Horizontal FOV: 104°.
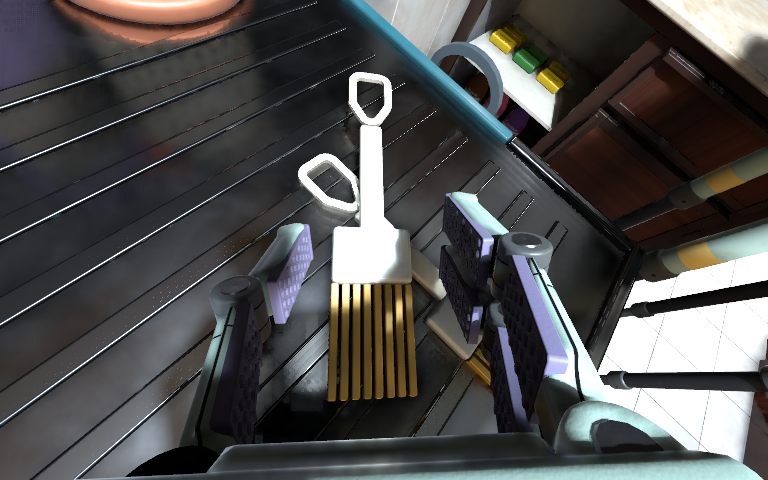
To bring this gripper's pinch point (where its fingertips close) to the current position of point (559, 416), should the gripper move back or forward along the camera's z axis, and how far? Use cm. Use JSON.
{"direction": "back", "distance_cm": 8.3}

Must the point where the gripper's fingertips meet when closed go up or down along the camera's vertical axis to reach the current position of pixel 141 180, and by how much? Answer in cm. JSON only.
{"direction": "up", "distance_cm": 3.8}

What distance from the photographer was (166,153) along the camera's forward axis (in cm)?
16.7

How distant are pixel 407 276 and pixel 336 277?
0.125 feet

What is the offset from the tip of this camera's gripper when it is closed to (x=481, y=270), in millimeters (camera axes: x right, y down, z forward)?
(34, 3, -32)

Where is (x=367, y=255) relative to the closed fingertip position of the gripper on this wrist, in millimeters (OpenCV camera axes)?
(-6, 2, 33)

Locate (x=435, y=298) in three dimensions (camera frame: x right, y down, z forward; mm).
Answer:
(30, 34, 175)

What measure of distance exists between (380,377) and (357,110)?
15.9cm

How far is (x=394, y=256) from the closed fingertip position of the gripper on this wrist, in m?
0.037

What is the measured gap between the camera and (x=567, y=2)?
3.719ft

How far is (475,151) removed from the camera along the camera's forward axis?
0.771 feet

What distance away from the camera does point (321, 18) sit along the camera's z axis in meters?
0.247

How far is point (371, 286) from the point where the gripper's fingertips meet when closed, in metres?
0.044

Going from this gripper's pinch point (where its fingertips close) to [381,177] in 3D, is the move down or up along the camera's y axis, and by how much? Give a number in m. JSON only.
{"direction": "up", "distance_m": 0.044}

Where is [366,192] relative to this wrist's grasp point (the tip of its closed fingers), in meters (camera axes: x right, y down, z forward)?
(-0.007, -0.035, 0.047)

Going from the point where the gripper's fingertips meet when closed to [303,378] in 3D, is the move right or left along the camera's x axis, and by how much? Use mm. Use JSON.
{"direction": "left", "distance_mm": 36}

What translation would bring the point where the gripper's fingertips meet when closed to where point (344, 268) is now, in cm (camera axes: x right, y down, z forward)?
(-1.8, 0.8, 2.9)

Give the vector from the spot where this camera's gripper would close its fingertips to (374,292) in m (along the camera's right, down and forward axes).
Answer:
(-0.002, 0.021, 0.029)

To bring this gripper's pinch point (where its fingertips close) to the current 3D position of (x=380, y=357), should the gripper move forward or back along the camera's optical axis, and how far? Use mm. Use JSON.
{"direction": "forward", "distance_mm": 19}
